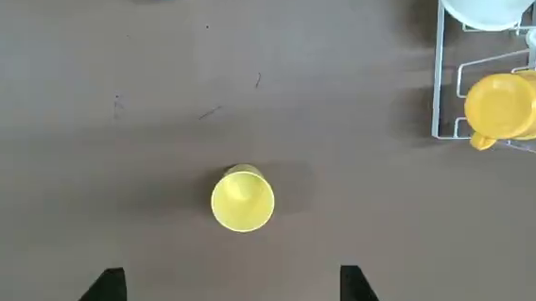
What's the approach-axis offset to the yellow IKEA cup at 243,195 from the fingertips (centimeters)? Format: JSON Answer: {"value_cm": 31.3}
